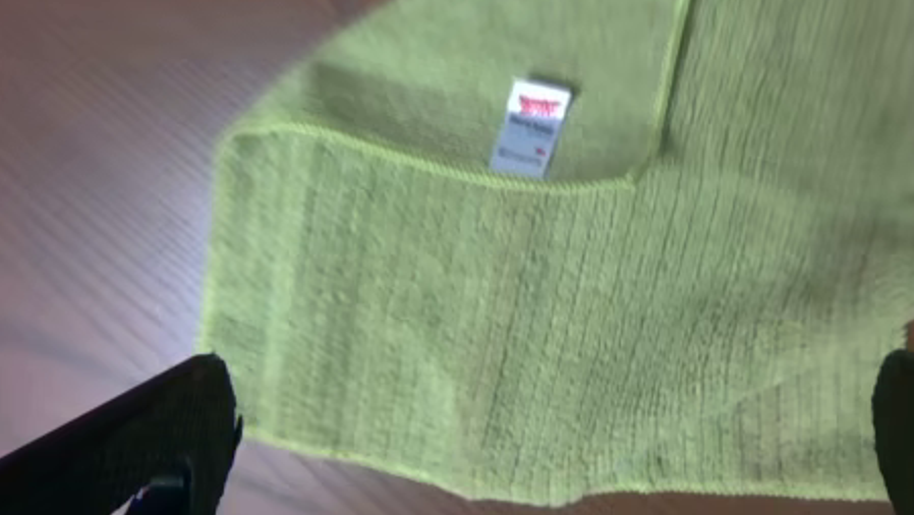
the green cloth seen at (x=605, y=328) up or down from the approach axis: Down.
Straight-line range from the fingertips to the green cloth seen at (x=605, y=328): 0.174 meters.
